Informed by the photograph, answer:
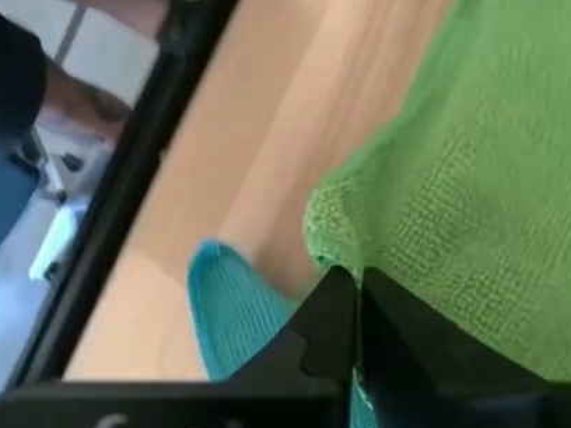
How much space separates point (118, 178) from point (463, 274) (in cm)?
16.0

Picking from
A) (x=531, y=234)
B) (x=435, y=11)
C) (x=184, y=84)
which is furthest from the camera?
(x=184, y=84)

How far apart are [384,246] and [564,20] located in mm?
83

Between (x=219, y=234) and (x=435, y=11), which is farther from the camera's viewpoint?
(x=219, y=234)

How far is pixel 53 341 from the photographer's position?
0.700ft

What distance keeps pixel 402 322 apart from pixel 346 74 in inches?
4.37

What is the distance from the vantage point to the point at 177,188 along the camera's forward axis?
19.7 centimetres

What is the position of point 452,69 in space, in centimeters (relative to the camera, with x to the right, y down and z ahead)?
(5.0, -4.3, 13.2)

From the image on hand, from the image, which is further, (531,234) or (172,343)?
(172,343)

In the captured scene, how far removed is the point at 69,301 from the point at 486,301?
0.180 metres

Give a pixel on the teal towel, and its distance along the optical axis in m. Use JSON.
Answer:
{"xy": [228, 301], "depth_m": 0.145}

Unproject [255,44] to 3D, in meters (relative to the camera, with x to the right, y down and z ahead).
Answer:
(-0.012, -0.070, 0.189)

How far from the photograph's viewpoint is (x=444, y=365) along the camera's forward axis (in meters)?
0.061

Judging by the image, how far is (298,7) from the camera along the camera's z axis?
0.590ft

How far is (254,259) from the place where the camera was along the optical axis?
169 mm

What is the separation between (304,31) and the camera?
0.177 m

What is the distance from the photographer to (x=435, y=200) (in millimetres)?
124

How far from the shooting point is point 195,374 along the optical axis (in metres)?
0.173
